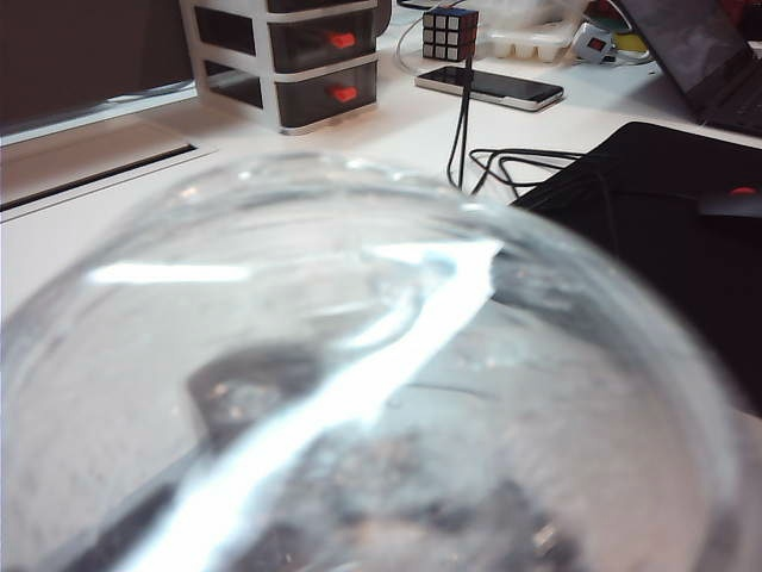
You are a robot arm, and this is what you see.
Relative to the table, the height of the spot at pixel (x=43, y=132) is 0.0 cm.
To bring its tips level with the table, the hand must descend 10.2 cm.
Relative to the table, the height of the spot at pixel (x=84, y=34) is 8.2 cm.
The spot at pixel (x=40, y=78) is 5.2 cm above the table.
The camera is 18.9 cm above the table.
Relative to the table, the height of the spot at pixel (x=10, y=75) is 5.9 cm.
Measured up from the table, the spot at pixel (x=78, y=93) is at 3.1 cm.
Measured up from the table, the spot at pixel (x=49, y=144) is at 0.0 cm.
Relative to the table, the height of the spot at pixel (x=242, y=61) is 5.7 cm.
